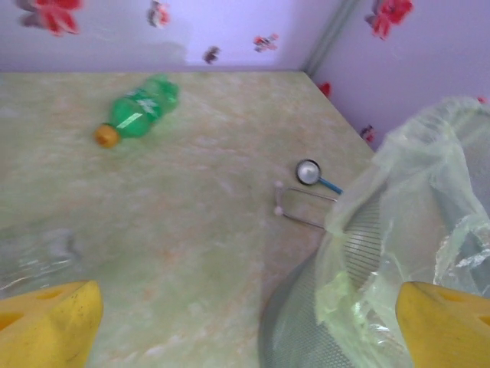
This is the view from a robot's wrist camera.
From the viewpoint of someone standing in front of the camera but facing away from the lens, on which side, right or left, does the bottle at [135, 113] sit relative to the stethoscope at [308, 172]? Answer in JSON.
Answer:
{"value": "left"}
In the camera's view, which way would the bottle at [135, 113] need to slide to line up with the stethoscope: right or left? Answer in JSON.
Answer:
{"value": "right"}
